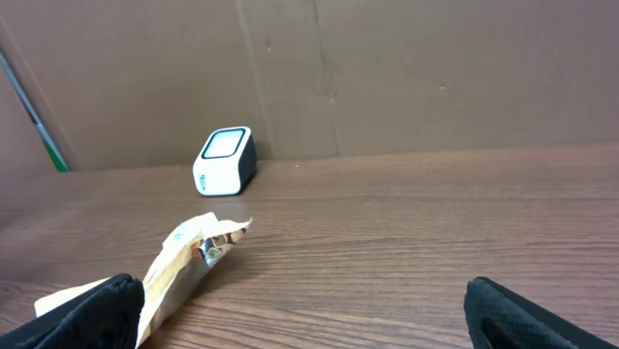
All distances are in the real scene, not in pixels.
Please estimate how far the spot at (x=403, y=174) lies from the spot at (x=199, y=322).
roughly 368mm
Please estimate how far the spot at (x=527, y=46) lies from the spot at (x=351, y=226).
roughly 379mm
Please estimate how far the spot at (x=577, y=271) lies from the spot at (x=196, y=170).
roughly 536mm
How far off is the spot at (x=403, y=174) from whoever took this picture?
roughly 538mm
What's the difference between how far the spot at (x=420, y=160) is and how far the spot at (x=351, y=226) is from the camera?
roughly 135mm
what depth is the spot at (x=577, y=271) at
roughly 305mm
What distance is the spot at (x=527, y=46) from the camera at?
roughly 485mm
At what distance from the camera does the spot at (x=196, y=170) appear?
roughly 577mm
